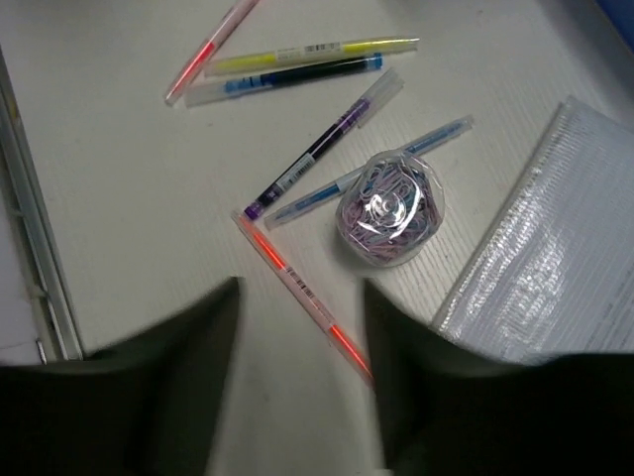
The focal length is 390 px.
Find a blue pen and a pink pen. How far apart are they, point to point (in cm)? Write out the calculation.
Blue pen: at (205, 93), depth ≈ 27.4 cm
Pink pen: at (230, 22), depth ≈ 28.2 cm
Difference in the image plane ≈ 5.8 cm
Depth difference = 28.2 - 27.4 = 0.8 cm
Straight-line distance = √(difference in the image plane² + depth difference²) = √(5.8² + 0.8²) = 5.9 cm
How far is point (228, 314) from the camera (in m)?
0.118
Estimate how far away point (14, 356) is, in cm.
26.2
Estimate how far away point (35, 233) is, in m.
0.277
